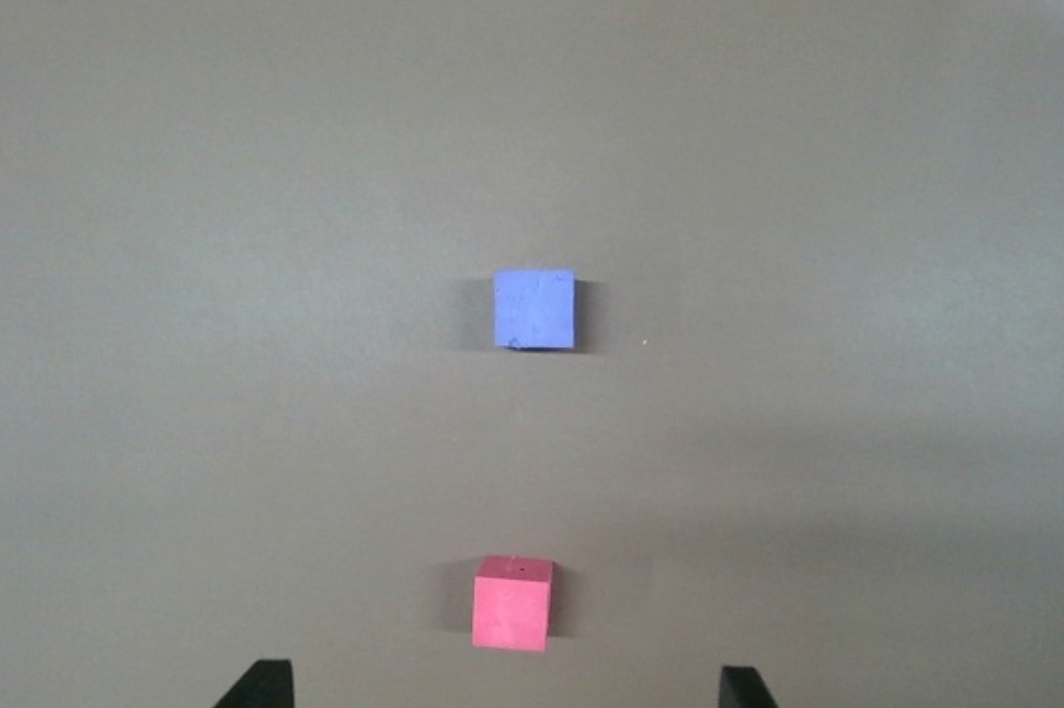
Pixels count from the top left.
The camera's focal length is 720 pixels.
How wide does the pinkish-red cube at (510,601) measure?
Answer:
2.5 in
What's the range from the camera to the purple-blue cube at (534,313)?
Answer:
21.7 in
How far from the pinkish-red cube at (510,601) is the purple-blue cube at (534,313)?
Answer:
9.0 in
